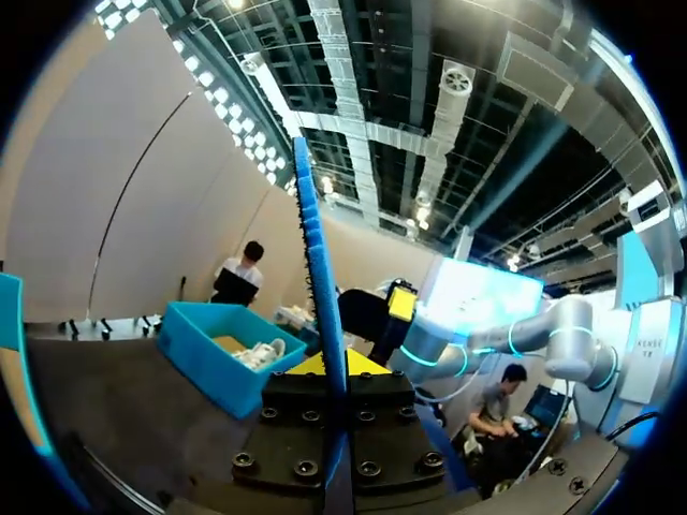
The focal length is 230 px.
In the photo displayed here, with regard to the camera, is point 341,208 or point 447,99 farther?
point 341,208

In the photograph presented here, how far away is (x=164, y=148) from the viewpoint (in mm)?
1029

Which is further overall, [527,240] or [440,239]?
[440,239]

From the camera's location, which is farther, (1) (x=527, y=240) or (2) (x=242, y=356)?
(1) (x=527, y=240)

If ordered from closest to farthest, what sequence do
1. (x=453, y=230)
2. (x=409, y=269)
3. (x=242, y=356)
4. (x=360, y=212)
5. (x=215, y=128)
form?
(x=242, y=356), (x=215, y=128), (x=409, y=269), (x=453, y=230), (x=360, y=212)

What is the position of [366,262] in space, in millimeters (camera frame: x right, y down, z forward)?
(285, -7, 2590)

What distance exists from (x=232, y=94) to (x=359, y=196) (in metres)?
5.189

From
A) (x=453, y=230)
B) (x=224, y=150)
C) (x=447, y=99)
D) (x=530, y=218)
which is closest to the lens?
(x=224, y=150)

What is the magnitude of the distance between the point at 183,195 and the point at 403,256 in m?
2.244

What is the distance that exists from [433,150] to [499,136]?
5.509 feet

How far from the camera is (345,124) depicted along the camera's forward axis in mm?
4901

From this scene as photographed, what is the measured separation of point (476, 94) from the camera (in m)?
3.000

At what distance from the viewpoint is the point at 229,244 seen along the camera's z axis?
222.6 cm

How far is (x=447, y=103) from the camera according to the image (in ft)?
10.222

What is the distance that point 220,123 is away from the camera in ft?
4.491

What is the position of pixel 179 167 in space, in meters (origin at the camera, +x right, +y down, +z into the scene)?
(-1.181, -0.694, 1.242)

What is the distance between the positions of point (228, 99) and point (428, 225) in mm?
7320

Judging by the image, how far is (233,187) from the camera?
6.277 feet

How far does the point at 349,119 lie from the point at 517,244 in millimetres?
6269

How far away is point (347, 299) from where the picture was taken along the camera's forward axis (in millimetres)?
326

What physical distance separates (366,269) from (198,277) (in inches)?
72.15

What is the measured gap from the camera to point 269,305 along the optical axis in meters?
2.735

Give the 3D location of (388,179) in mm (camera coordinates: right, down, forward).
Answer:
(1462, -2620, 6722)
